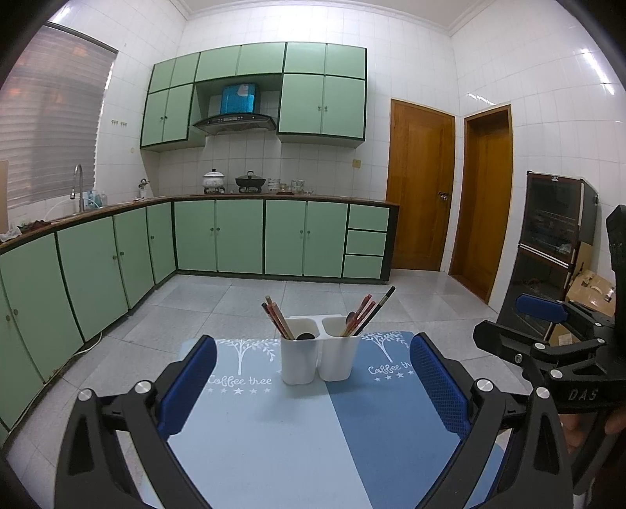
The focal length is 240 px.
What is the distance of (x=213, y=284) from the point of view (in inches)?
81.72

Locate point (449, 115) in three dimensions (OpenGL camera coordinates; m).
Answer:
(1.690, 1.876, -2.185)

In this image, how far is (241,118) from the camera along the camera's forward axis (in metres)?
1.828

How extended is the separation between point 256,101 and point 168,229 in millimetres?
1584

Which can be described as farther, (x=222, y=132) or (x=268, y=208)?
(x=222, y=132)

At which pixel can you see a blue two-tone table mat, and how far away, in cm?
(297, 439), 31.6 cm

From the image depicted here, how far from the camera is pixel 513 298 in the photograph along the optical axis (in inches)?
47.90

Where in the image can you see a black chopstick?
(377, 309)

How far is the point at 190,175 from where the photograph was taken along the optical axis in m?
2.392

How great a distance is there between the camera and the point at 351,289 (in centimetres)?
217.4

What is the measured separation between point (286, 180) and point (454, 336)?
2184mm

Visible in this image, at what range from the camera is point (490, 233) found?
204.7 cm

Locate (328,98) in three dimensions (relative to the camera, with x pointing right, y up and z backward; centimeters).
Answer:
(13.8, 152.7, -179.4)

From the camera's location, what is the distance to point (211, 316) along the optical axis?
1569 millimetres

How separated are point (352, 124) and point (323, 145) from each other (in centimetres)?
52.8

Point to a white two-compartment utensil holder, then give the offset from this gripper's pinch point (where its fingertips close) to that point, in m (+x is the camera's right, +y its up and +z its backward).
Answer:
(319, 354), offset (0.012, -0.130, -0.297)

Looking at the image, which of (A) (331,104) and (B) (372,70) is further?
(B) (372,70)

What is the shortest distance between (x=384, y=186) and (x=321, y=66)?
1.474 meters

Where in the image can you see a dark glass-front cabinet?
(556, 235)

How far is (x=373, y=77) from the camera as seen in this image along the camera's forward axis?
2060mm

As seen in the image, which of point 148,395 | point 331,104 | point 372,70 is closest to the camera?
point 148,395
